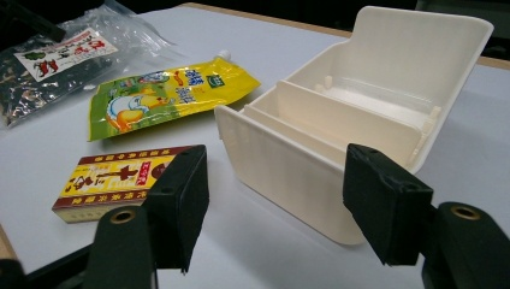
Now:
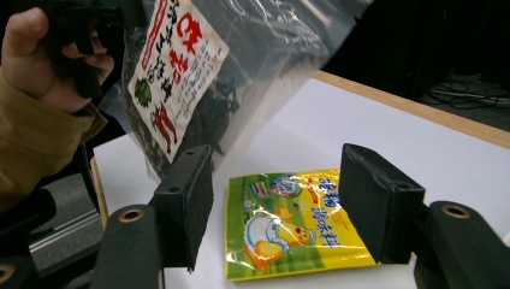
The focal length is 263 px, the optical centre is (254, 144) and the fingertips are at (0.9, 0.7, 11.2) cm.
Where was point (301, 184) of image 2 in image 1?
[168, 75]
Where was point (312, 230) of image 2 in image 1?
[172, 98]
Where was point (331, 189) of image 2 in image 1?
[195, 75]
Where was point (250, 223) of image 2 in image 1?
[114, 101]
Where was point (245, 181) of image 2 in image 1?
[116, 82]
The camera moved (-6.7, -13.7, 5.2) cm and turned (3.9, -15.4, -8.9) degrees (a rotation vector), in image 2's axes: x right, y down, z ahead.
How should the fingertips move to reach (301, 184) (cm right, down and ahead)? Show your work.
Same point in image 1: (168, 75)
Lens distortion: small
Without the rotation = (168, 75) rotated by (-3.9, 15.4, 8.9) degrees = (252, 90)
Parallax in y = 90 - 184 = -94 px
Pixels from centre = 90 - 144 = -54 px
Depth = (focal length * move down - pixels from centre * move ahead) / parallax = (263 * (-13.7) - (-54) * 5.2) / (-94) = (-3603.1 - (-280.8)) / (-94) = -3322.3 / (-94) = 35.3 cm
Right of the camera = (x - centre x) * depth / focal length = (301 - 254) * 35.3 / 263 = 6.3 cm
Down from the camera = (y - centre y) * depth / focal length = (184 - 144) * 35.3 / 263 = 5.4 cm
From the fingertips = (right, down, depth) - fingertips = (6.3, 5.4, 35.3) - (0.9, 0.7, 11.2) = (5.4, 4.7, 24.1) cm
Between the fingers? no
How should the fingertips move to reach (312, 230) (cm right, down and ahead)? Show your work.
Same point in image 1: (172, 98)
Lens distortion: small
Without the rotation = (172, 98) rotated by (-3.9, 15.4, 8.9) degrees = (252, 112)
Parallax in y = 112 - 230 = -118 px
Pixels from centre = 112 - 144 = -32 px
Depth = (focal length * move down - pixels from centre * move ahead) / parallax = (263 * (-13.7) - (-32) * 5.2) / (-118) = (-3603.1 - (-166.4)) / (-118) = -3436.7 / (-118) = 29.1 cm
Right of the camera = (x - centre x) * depth / focal length = (312 - 254) * 29.1 / 263 = 6.4 cm
Down from the camera = (y - centre y) * depth / focal length = (230 - 144) * 29.1 / 263 = 9.5 cm
From the fingertips = (right, down, depth) - fingertips = (6.4, 9.5, 29.1) - (0.9, 0.7, 11.2) = (5.5, 8.8, 17.9) cm
Between the fingers? no
